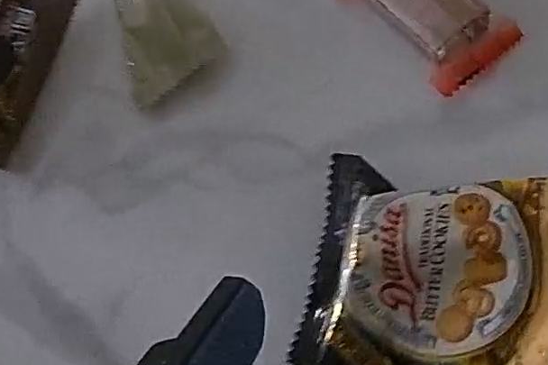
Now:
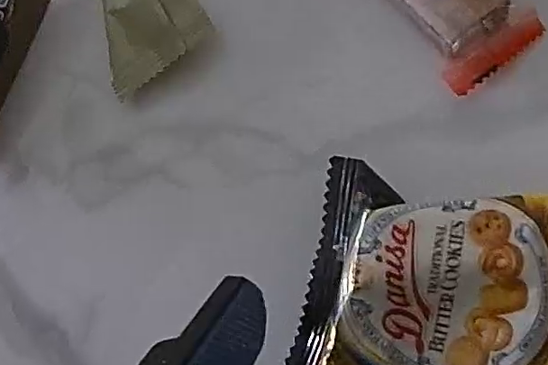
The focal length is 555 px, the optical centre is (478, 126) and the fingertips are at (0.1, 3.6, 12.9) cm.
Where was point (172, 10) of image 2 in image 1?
[185, 28]
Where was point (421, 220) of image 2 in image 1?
[411, 203]
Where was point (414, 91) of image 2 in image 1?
[405, 95]
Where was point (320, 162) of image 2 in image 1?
[323, 160]
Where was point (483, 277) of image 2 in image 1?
[467, 252]
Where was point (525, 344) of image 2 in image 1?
[505, 311]
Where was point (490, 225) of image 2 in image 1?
[473, 207]
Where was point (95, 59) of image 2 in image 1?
[116, 75]
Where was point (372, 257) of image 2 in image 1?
[369, 236]
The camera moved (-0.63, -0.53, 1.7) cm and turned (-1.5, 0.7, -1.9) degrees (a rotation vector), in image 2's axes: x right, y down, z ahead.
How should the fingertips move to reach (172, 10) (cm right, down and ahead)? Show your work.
Same point in image 1: (185, 28)
Lens distortion: too large to triangulate
Depth ≈ 14.8 cm
Right of the camera ≈ -9.3 cm
Down from the camera ≈ -3.5 cm
Offset = (right, down, depth) - fingertips = (-9.3, -3.5, 14.8) - (0.1, 3.6, 12.9) = (-9.4, -7.1, 1.9) cm
Would closing now pinch that exact spot? no
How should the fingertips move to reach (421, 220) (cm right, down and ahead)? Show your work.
Same point in image 1: (411, 203)
Lens distortion: small
With the camera's turn undone = (411, 203) rotated by (1.5, -0.7, 1.9) degrees = (402, 186)
Shift in y = 186 - 220 = -34 px
Pixels from centre = 186 - 126 = 60 px
Depth = (focal length * move down - pixels from centre * move ahead) / shift = (555 * (-0.53) - 60 * 1.7) / (-34) = (-294.15 - 102) / (-34) = -396.15 / (-34) = 11.7 cm
Right of the camera = (x - centre x) * depth / focal length = (421 - 478) * 11.7 / 555 = -1.2 cm
Down from the camera = (y - centre y) * depth / focal length = (220 - 126) * 11.7 / 555 = 2.0 cm
Offset = (right, down, depth) - fingertips = (-1.2, 2.0, 11.7) - (0.1, 3.6, 12.9) = (-1.3, -1.6, -1.2) cm
Would closing now pinch that exact spot? no
